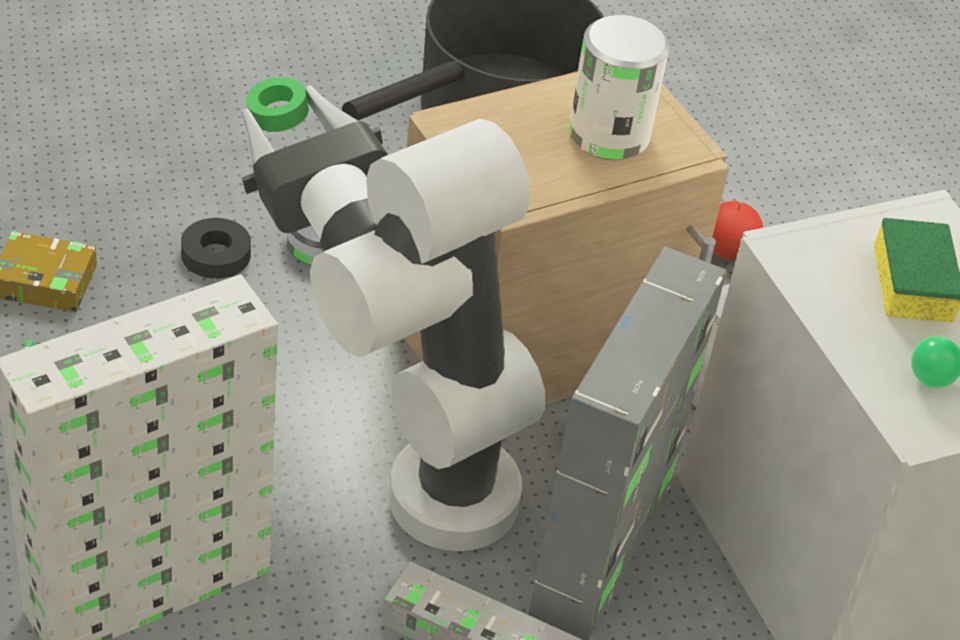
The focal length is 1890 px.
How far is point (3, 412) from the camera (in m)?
1.405
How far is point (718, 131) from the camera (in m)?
2.143
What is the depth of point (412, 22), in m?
2.231
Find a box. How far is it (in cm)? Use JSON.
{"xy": [142, 461], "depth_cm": 144.5}
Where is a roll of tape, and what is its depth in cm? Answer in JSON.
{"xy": [211, 259], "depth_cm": 188.5}
